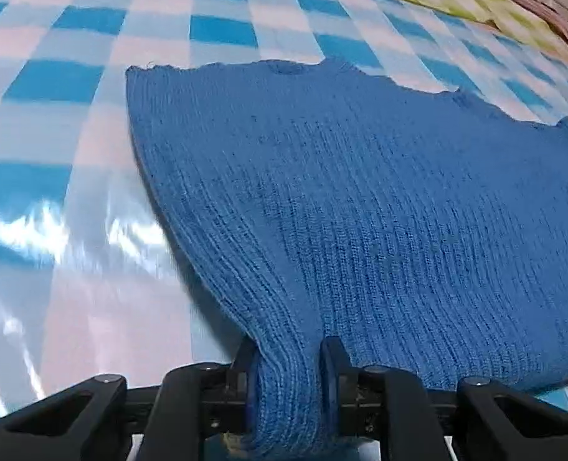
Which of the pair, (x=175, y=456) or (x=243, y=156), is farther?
(x=243, y=156)

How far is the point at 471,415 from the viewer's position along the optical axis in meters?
0.082

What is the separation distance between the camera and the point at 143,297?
173mm

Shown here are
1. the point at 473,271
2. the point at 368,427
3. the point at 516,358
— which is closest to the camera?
the point at 368,427

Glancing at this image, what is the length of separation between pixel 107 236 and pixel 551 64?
0.724 meters

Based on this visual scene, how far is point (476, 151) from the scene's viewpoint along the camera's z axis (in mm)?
245

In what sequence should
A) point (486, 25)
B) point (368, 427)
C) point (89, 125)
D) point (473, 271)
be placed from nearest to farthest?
point (368, 427) → point (473, 271) → point (89, 125) → point (486, 25)

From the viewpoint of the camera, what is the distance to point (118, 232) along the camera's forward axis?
0.617 feet

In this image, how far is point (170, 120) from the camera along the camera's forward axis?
223 millimetres

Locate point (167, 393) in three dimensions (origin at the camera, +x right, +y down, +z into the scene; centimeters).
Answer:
(-2.4, 3.3, 8.8)

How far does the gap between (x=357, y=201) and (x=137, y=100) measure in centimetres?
13.3

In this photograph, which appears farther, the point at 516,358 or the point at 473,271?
the point at 473,271

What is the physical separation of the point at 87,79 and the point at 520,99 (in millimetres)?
410

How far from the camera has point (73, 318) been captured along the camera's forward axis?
0.522 ft

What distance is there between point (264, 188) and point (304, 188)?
16 mm

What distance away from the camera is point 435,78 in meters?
0.400

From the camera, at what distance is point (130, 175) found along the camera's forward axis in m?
0.210

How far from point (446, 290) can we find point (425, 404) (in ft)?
0.338

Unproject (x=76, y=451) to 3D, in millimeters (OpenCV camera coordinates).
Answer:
(-33, 35, 63)

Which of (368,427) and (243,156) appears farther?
(243,156)

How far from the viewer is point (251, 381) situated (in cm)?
10.9

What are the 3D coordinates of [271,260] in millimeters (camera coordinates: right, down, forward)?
(-4, 10, 158)

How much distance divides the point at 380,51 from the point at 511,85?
6.71 inches
